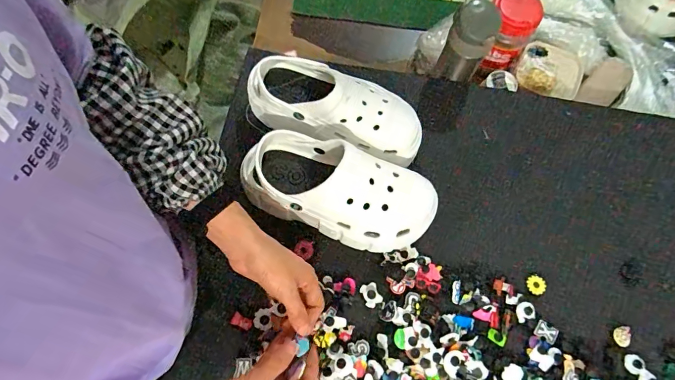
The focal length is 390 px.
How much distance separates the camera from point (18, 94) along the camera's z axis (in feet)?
0.657

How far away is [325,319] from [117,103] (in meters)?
0.327

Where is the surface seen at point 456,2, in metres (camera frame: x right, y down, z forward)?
(0.236, -0.375, 0.768)

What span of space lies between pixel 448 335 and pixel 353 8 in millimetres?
788

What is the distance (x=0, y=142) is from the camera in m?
0.191

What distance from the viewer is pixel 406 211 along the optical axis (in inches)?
18.31

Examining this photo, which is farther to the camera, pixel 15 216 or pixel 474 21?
pixel 474 21

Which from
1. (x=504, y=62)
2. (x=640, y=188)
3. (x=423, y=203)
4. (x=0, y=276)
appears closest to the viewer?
(x=0, y=276)

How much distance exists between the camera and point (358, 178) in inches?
17.86

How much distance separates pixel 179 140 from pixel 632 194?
0.619 m

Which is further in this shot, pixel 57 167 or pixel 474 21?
pixel 474 21

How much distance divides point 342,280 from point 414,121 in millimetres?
230

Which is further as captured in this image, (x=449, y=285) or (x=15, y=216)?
(x=449, y=285)

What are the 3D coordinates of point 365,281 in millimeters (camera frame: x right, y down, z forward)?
(37, 120, 508)

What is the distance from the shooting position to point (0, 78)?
0.636ft

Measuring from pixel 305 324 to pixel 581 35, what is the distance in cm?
72.7

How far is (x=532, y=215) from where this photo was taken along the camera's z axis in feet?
1.971

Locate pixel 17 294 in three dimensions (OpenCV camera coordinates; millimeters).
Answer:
(-172, 56, 208)

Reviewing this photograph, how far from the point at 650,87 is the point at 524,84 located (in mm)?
254

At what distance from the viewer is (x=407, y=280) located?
50.4 centimetres

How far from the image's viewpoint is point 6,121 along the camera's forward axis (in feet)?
0.632

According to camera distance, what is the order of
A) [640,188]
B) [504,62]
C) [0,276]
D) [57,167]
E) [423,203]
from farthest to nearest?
[504,62], [640,188], [423,203], [57,167], [0,276]

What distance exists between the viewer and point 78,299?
24.4 centimetres
